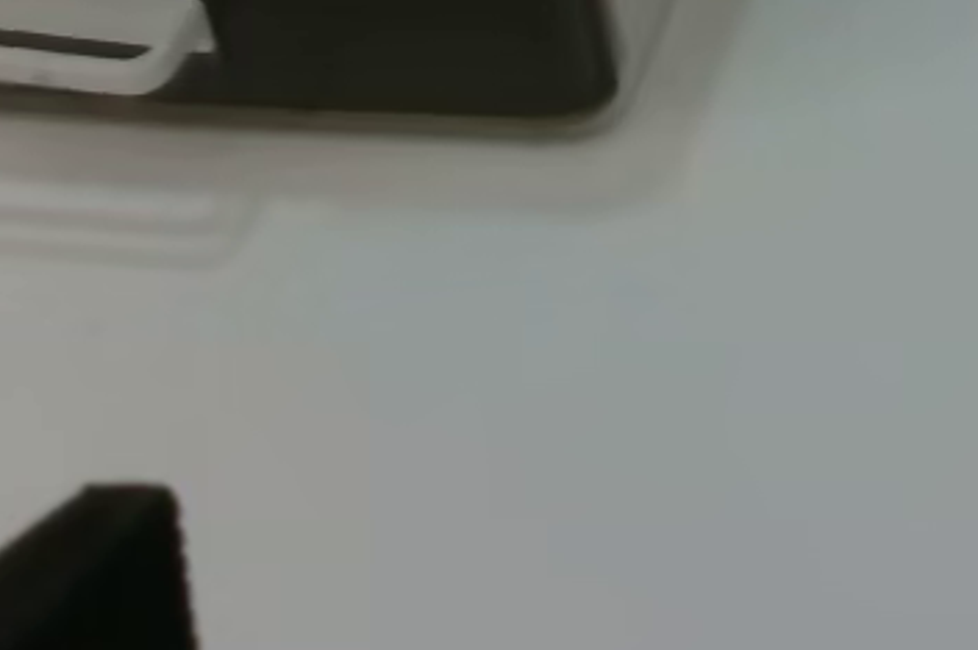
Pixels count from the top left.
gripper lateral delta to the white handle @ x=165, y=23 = Left: 172mm.
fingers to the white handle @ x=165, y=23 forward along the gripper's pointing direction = 388mm.
